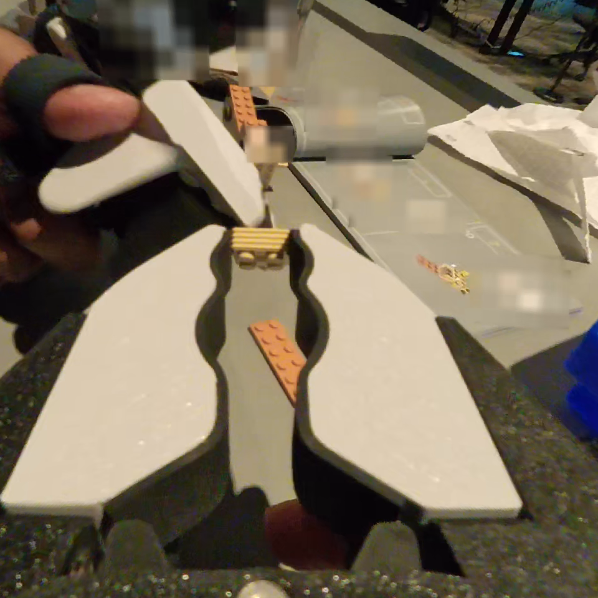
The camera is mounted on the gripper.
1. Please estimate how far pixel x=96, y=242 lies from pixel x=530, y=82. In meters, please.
4.775m.
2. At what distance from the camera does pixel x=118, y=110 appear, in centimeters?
14.8cm.
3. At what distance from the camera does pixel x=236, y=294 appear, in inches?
10.3in.
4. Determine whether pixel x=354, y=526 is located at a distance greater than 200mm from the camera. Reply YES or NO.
NO.
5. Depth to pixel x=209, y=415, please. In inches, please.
3.0in.
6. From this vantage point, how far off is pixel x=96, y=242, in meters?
0.191m.
